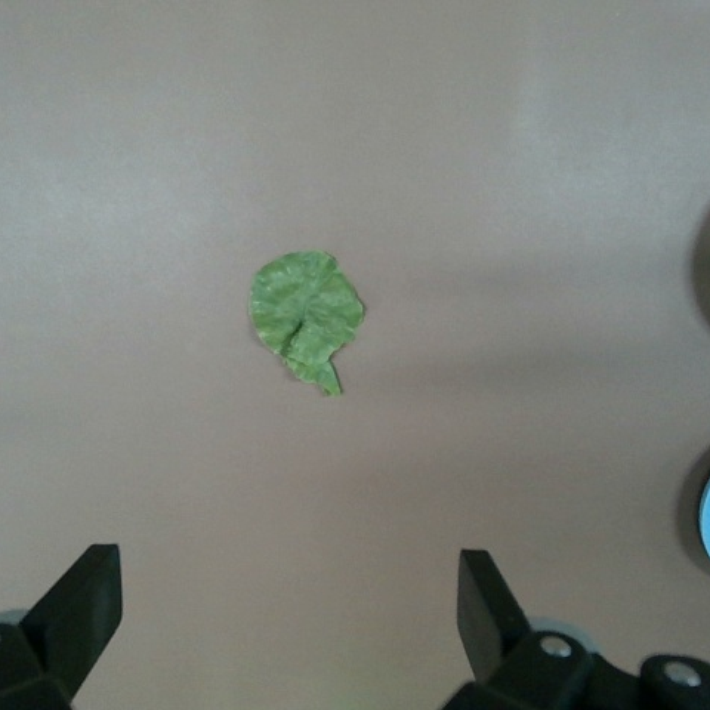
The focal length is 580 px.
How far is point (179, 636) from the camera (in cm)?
64.0
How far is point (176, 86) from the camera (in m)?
0.53
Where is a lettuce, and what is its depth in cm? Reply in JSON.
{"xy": [306, 311], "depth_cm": 57.1}
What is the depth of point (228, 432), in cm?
59.8
